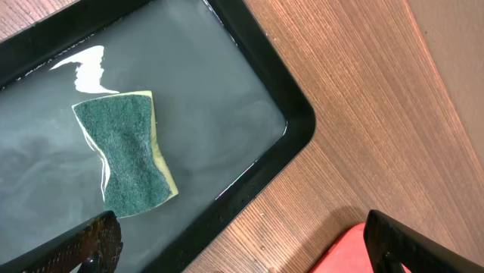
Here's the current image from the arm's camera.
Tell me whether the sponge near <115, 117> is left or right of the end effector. Left.
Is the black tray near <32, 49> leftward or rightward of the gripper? Left.
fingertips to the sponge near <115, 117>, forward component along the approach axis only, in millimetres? 87 millimetres.
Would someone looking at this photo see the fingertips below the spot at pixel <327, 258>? No.
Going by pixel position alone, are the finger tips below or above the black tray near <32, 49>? Below.
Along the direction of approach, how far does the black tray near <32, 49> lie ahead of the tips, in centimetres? 9.9 centimetres.
